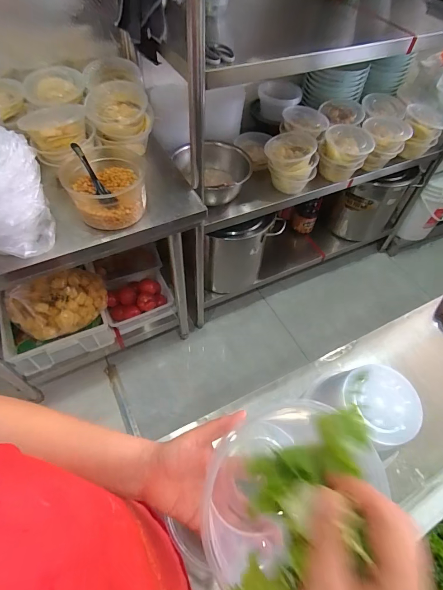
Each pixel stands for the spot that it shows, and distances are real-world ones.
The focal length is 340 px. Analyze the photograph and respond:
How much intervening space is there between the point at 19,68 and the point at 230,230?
2.643 feet

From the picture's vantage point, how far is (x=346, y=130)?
1246 mm

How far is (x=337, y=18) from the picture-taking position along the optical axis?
1.137m

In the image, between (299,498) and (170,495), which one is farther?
(170,495)

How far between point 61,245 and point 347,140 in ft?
3.334

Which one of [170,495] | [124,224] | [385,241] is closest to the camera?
[170,495]

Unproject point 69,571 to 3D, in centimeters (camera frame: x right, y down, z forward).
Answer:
(-10.2, 18.6, 22.8)

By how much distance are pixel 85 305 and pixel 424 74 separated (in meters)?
1.789

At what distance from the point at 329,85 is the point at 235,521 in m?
1.592

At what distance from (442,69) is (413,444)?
5.397 ft

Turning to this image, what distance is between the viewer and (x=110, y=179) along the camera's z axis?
873mm

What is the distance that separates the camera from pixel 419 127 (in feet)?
4.420

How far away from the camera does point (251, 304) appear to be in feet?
5.707

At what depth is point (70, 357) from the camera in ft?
4.247

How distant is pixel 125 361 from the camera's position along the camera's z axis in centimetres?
152.0

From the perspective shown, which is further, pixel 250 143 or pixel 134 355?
pixel 134 355

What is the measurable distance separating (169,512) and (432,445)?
1.911 feet

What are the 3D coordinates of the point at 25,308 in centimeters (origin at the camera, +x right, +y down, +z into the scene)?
(-64.2, 4.5, 110.8)

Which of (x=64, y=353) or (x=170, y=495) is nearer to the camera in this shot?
(x=170, y=495)

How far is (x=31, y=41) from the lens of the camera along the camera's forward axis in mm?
1212

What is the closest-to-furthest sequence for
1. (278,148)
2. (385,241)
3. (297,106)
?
(278,148)
(297,106)
(385,241)

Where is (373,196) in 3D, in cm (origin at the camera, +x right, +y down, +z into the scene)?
(70.9, -46.0, 158.0)

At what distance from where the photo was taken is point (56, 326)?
1128 millimetres
